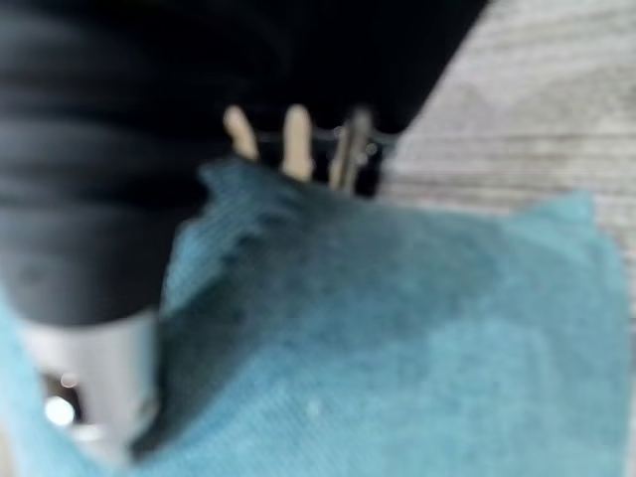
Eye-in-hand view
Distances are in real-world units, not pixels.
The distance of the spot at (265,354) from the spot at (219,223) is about 40 millimetres.
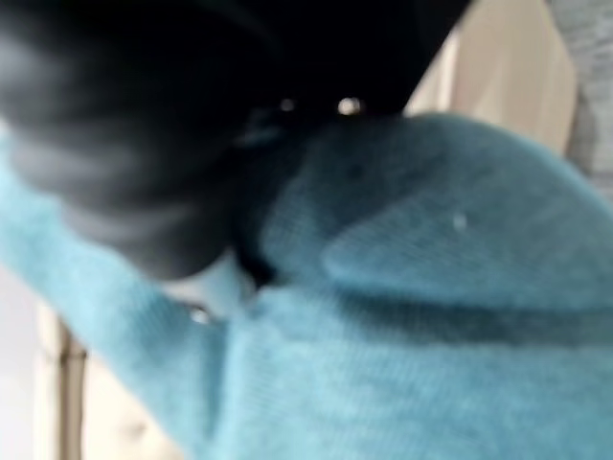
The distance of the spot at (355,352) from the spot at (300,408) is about 24 millimetres.
